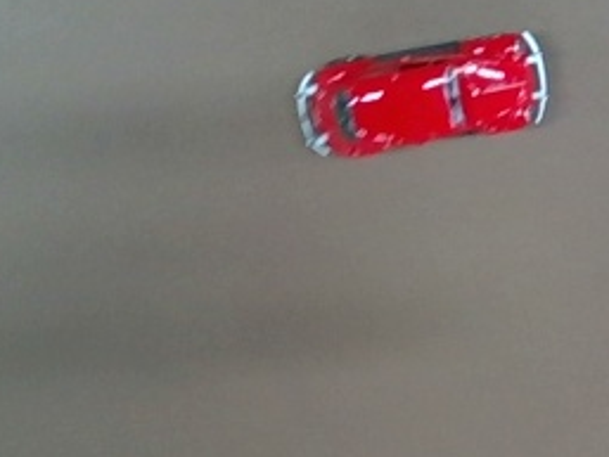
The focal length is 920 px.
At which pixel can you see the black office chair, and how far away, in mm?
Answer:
No black office chair visible
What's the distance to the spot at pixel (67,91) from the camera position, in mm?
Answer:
478
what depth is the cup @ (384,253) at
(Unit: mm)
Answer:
Cup not visible
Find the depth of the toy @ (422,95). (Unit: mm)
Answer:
424
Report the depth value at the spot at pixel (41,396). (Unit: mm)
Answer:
534
